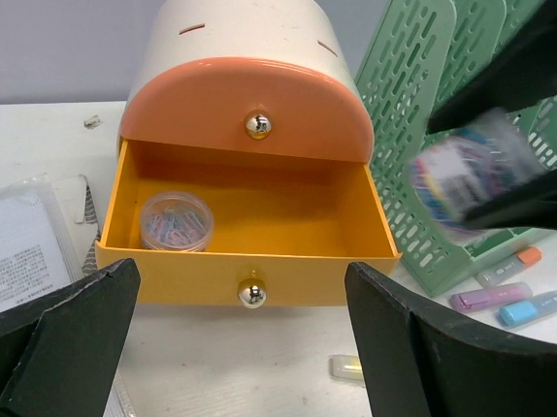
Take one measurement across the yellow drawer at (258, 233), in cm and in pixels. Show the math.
True span: about 21.6 cm
Opposite edges: (107, 218), (395, 247)
Apparent span = sqrt((395 - 107)^2 + (247 - 218)^2) = 289 px
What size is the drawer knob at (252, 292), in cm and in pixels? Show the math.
True span: about 2.1 cm
Opposite edges: (252, 279), (252, 307)
Apparent span = 307 - 279 = 28 px
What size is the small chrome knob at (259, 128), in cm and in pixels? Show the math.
True span: about 1.9 cm
Opposite edges: (252, 115), (264, 137)
Apparent span = sqrt((264 - 252)^2 + (137 - 115)^2) = 25 px
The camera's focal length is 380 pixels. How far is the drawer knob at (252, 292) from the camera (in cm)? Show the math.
Depth = focal length * true span / apparent span = 380 * 2.1 / 28 = 28.5 cm
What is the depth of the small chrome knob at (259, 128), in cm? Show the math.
Depth = focal length * true span / apparent span = 380 * 1.9 / 25 = 28.9 cm
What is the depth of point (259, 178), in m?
0.412
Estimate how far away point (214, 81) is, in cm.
27.7
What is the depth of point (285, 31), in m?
0.308
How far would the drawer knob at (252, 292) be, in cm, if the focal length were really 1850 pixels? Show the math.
Depth = focal length * true span / apparent span = 1850 * 2.1 / 28 = 138.8 cm
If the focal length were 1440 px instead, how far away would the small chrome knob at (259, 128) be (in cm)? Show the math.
Depth = focal length * true span / apparent span = 1440 * 1.9 / 25 = 109.4 cm
